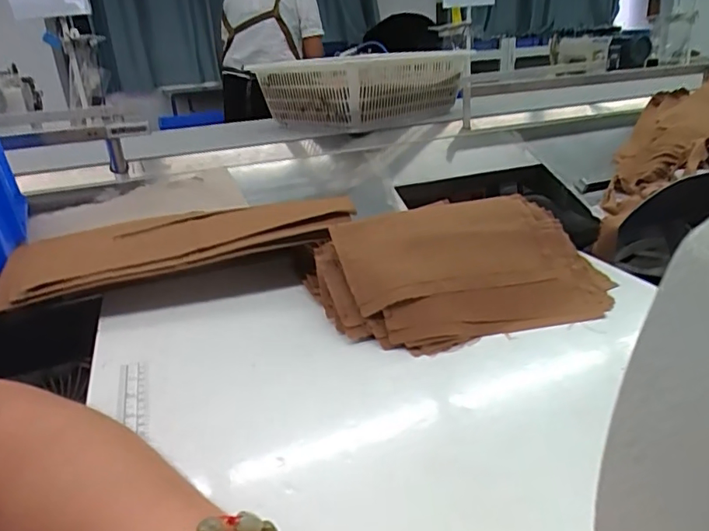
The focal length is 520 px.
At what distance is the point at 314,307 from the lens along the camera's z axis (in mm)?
516

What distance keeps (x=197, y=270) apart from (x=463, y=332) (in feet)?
1.118

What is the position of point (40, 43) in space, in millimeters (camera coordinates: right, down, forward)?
(-916, -648, 1504)

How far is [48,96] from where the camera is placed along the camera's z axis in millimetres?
1732

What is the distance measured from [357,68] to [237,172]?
296 millimetres

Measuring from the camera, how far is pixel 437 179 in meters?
1.004

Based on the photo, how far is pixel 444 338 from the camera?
0.445m

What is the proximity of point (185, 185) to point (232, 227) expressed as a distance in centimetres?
34.7

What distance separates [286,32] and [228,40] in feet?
0.790

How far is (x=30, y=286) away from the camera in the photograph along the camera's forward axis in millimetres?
509

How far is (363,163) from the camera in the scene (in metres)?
1.038

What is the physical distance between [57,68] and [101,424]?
1606mm

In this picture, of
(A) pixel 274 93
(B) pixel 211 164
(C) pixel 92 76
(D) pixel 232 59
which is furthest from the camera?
(D) pixel 232 59

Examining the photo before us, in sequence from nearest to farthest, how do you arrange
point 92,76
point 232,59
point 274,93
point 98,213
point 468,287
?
1. point 468,287
2. point 98,213
3. point 274,93
4. point 92,76
5. point 232,59

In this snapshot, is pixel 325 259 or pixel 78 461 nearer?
pixel 78 461

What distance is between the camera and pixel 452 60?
47.27 inches

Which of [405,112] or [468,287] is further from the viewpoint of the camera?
[405,112]

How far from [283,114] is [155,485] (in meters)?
1.039

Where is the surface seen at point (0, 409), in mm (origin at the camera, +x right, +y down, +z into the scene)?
(-188, 76, 273)

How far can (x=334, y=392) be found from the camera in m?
0.466

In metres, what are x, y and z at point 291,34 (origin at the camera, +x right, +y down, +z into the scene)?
(-0.259, -0.947, 2.111)

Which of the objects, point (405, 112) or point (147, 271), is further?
point (405, 112)

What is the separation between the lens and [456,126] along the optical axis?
44.69 inches
